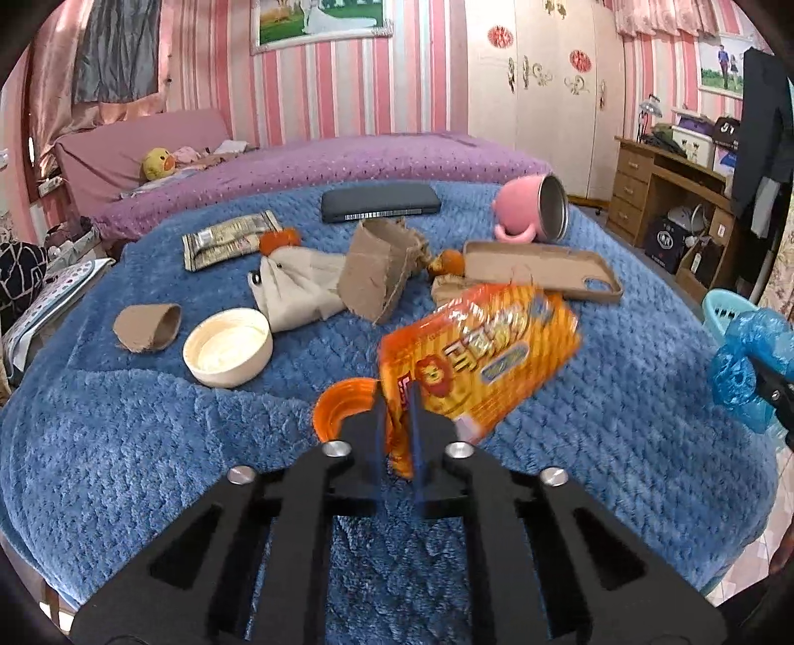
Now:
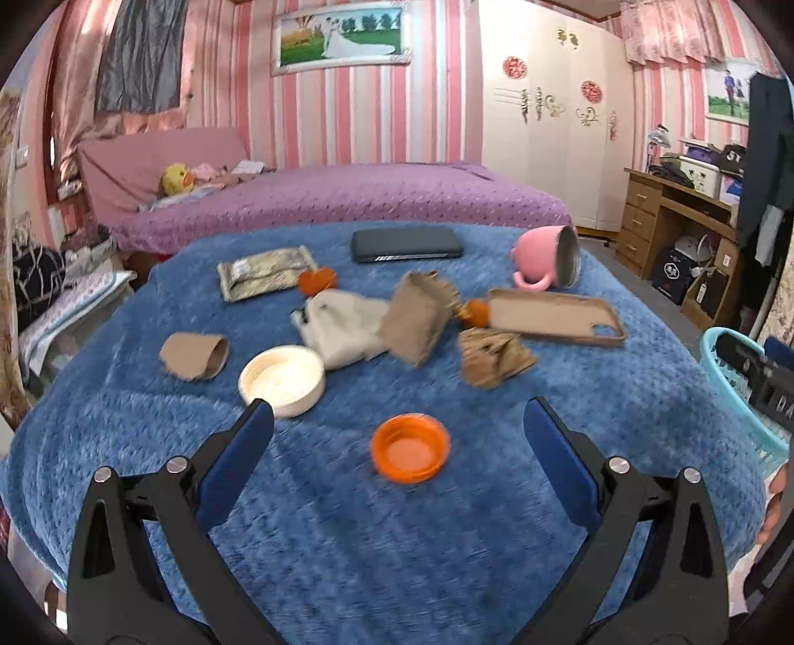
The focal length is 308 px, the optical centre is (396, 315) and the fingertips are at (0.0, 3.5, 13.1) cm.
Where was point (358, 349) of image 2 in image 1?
[311, 308]
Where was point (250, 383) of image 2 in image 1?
[197, 352]
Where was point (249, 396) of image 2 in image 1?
[194, 366]
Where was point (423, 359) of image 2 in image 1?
[382, 316]
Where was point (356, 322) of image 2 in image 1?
[311, 279]
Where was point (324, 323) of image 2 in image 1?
[277, 283]
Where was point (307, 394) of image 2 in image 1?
[248, 359]
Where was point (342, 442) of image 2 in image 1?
[285, 412]
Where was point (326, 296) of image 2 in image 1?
[281, 255]
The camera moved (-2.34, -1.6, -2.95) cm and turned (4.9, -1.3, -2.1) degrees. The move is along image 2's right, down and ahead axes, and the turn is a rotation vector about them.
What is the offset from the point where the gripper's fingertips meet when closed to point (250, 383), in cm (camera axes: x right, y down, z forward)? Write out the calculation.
Same point in image 1: (197, 352)
Lens distortion: too large to triangulate
Estimated depth: about 19.5 cm
Right of the camera: about -10.3 cm
Down from the camera: about 4.8 cm
Offset = (right, down, depth) - fingertips = (-10.3, 4.8, 19.5) - (0.0, 3.5, 13.1) = (-10.3, 1.3, 6.4) cm
Is that point where the fingertips would close? no
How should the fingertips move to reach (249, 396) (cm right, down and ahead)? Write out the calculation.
Same point in image 1: (194, 366)
Lens distortion: too large to triangulate
Estimated depth: about 18.4 cm
Right of the camera: about -9.8 cm
Down from the camera: about 5.4 cm
Offset = (right, down, depth) - fingertips = (-9.8, 5.4, 18.4) - (0.0, 3.5, 13.1) = (-9.8, 1.9, 5.3) cm
Is that point where the fingertips would close? no
